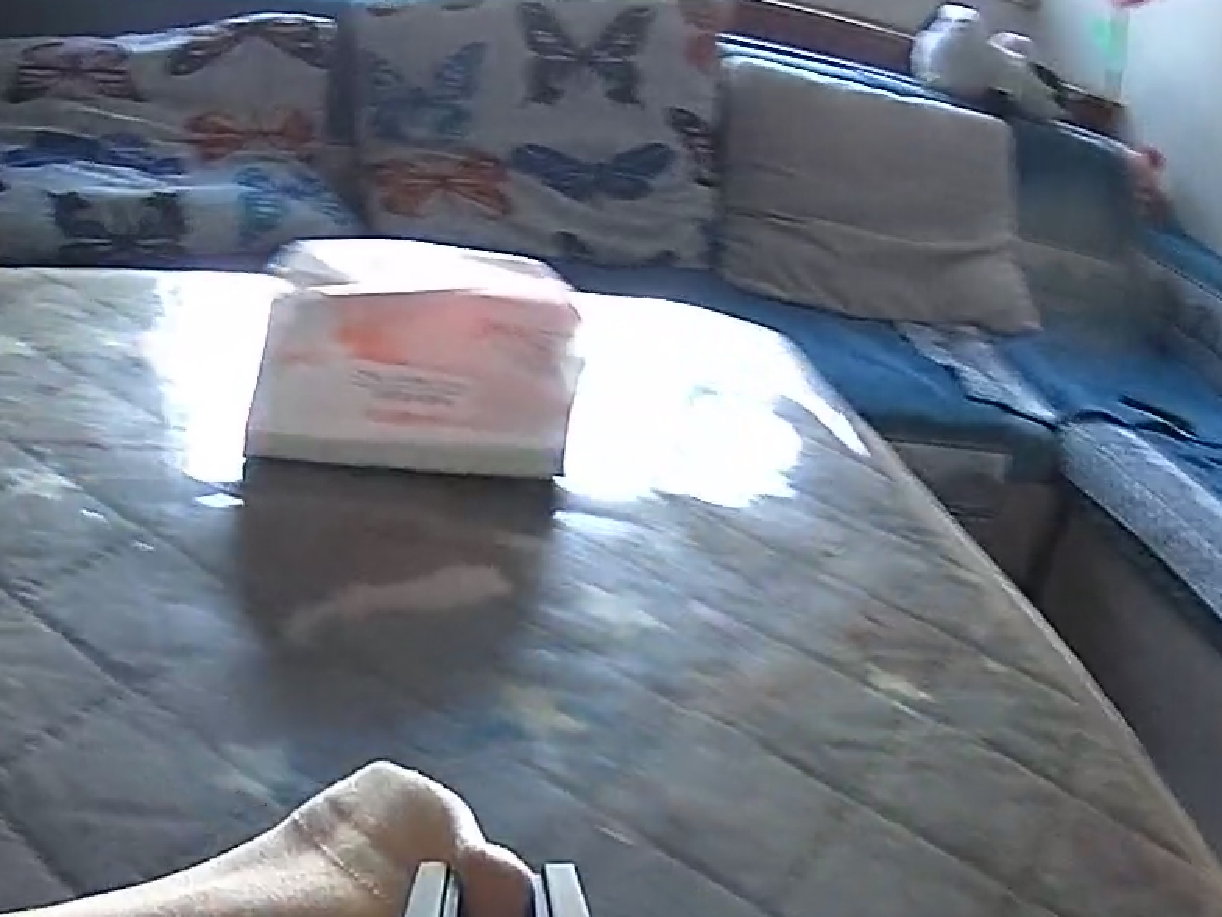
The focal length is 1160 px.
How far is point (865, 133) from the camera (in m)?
1.806
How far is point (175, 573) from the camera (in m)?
0.335
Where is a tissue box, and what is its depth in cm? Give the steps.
Pixel: (409, 353)
Edge pixels: (266, 342), (576, 369)
Span in the image = √((576 - 266)² + (369 - 342)²) = 311 px
Physical span ≈ 10.7 cm
Distance from the camera = focal length × physical span / span in the image = 1160 × 10.7 / 311 = 39.9 cm
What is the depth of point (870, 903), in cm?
26.3
